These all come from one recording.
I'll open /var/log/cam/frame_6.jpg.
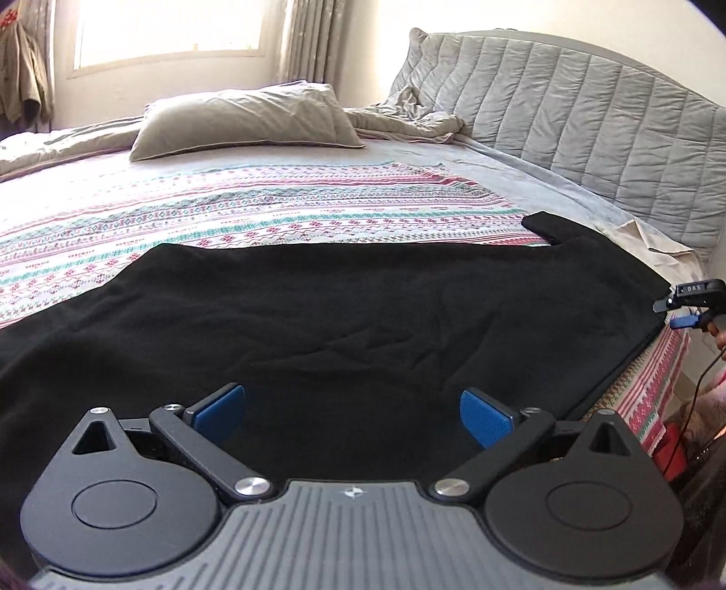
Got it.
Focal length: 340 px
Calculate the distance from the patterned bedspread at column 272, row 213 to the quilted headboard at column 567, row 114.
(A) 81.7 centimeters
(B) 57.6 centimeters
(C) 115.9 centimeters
(C) 115.9 centimeters
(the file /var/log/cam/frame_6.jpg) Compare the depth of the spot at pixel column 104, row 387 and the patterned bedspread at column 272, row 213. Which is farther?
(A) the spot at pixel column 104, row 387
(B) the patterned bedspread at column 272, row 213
(B) the patterned bedspread at column 272, row 213
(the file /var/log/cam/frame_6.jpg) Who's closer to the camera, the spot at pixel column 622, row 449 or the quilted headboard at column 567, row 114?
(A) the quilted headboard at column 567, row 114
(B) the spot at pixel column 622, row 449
(B) the spot at pixel column 622, row 449
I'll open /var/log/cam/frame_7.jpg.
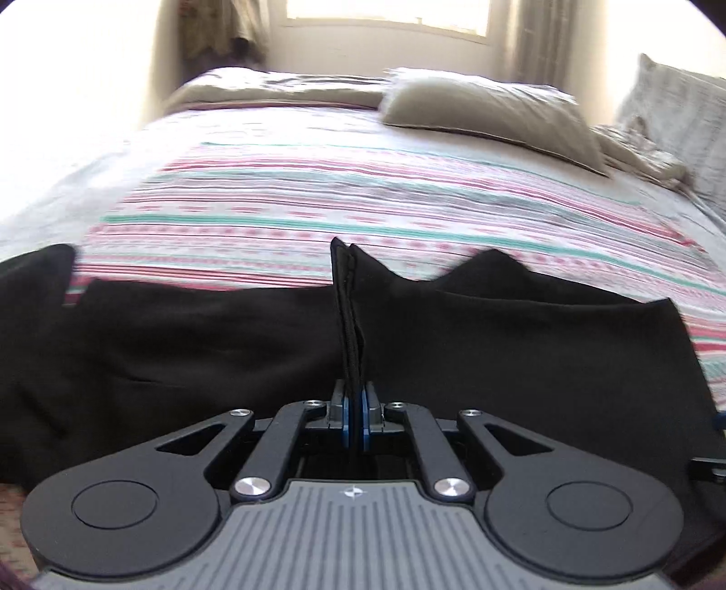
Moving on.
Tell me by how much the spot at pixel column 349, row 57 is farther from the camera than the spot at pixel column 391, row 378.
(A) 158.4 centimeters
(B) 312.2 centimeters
(A) 158.4 centimeters
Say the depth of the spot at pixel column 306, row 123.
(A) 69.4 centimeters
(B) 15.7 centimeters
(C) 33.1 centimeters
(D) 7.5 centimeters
(A) 69.4 centimeters
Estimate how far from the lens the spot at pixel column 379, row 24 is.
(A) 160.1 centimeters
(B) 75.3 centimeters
(A) 160.1 centimeters
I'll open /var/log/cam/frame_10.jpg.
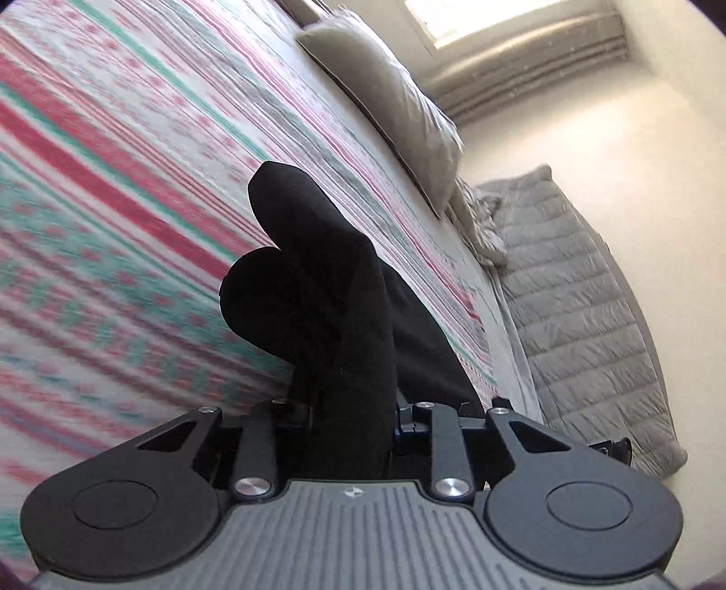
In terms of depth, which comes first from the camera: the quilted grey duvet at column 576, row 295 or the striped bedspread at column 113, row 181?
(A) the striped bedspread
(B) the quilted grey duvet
(A) the striped bedspread
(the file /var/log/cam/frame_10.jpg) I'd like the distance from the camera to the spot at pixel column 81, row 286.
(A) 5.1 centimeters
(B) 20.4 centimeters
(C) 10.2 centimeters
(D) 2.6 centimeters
(C) 10.2 centimeters
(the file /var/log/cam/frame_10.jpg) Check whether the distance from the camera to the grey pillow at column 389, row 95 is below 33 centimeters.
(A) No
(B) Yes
(A) No
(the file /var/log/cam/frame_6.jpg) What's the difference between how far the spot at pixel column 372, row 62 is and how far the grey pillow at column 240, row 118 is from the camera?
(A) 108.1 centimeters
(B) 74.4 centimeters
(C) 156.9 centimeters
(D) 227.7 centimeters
(A) 108.1 centimeters
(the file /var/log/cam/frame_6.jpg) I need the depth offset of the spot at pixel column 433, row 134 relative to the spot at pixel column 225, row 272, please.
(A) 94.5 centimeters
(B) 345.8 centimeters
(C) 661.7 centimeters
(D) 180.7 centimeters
(A) 94.5 centimeters
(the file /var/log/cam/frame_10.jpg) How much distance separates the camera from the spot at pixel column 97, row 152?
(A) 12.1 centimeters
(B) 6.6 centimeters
(A) 12.1 centimeters
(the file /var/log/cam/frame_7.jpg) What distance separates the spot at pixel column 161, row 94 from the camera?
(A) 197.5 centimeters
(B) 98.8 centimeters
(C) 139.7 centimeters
(C) 139.7 centimeters
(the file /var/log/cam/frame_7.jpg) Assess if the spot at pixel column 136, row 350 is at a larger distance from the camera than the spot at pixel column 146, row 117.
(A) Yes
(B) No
(B) No
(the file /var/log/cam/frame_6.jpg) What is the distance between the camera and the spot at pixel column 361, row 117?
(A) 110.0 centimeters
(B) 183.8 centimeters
(A) 110.0 centimeters
